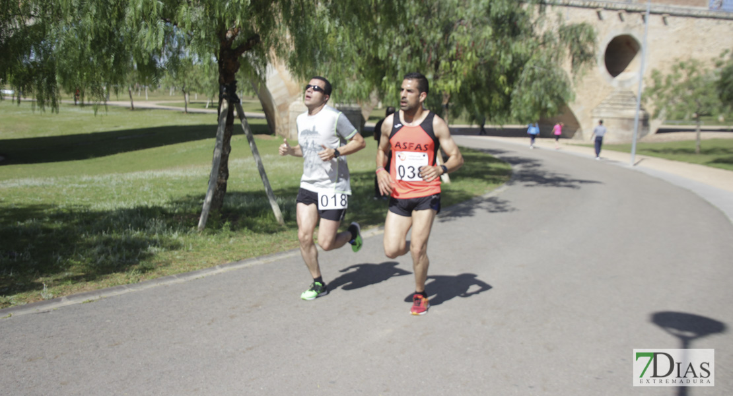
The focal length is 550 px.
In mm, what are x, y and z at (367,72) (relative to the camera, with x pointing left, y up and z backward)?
(-25, 3151, -13781)

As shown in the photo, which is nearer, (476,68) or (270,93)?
(476,68)

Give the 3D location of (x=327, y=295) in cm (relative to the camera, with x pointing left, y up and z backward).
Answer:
(36, -92, -518)

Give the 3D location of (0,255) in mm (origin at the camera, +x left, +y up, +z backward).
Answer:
(4074, -644, -6133)

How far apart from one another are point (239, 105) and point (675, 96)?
79.2 ft

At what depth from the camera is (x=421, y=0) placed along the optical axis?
1122 cm

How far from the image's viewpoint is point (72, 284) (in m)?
5.36

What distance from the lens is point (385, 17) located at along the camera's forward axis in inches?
348

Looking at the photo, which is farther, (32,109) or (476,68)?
(476,68)

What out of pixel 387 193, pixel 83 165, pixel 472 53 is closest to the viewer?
pixel 387 193

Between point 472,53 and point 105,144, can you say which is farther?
point 105,144

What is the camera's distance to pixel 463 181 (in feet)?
47.6

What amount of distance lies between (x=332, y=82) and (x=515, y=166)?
9.49 metres

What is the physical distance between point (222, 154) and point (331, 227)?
3.77 metres

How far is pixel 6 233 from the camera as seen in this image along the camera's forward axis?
723 centimetres

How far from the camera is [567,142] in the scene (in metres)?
35.1

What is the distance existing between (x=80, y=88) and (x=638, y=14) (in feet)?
119

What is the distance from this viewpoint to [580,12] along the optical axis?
111 ft

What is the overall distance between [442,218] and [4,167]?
16927 millimetres

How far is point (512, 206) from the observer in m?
10.7

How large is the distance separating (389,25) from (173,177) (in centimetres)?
783

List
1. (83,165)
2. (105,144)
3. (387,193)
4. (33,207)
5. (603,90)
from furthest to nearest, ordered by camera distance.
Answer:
(603,90) → (105,144) → (83,165) → (33,207) → (387,193)

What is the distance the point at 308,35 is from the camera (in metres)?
7.45
